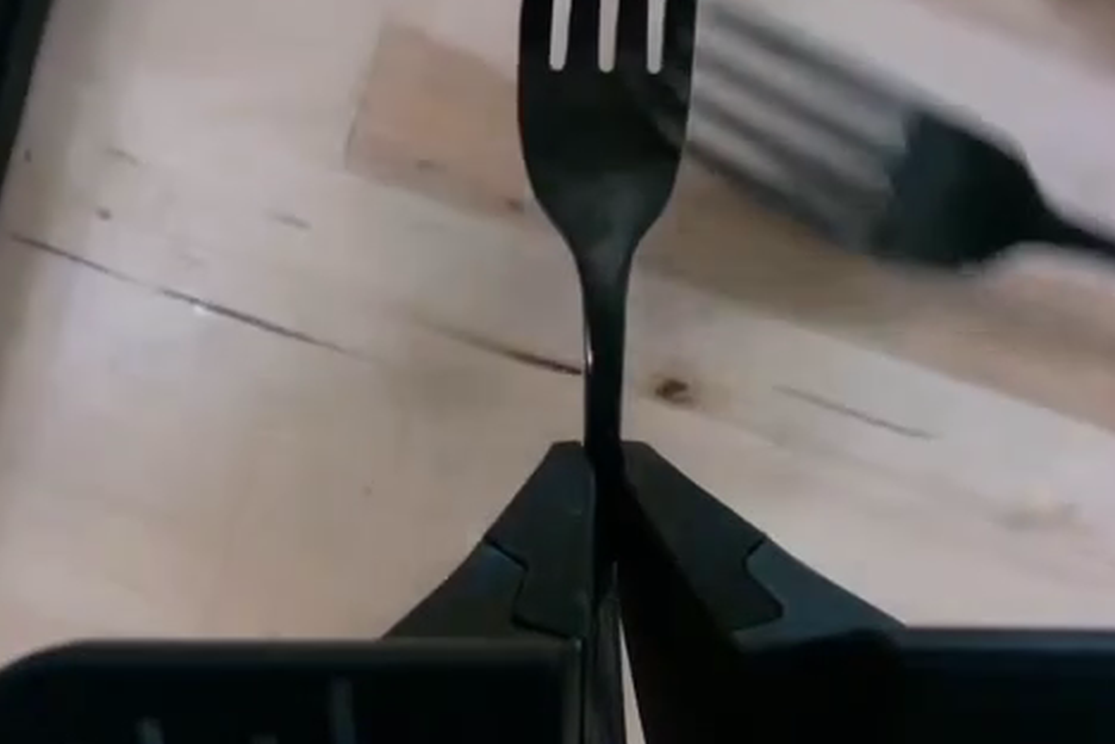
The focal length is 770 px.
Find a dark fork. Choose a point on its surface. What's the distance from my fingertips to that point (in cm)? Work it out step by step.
Where the fingertips would meet: pixel (600, 482), depth ≈ 11.0 cm
Dark fork: pixel (897, 177), depth ≈ 11.9 cm
Forward = object depth − fingertip depth = 11.9 − 11.0 = 0.9 cm
Right of the fingertips ≈ 4.7 cm
Down from the fingertips ≈ -4.5 cm
Straight-line distance = √(forward² + right² + down²) = √(0.9² + 4.7² + (-4.5)²) = 6.6 cm
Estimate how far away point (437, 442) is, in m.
0.12
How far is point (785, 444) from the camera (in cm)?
12.6
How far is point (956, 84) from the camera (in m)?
0.12
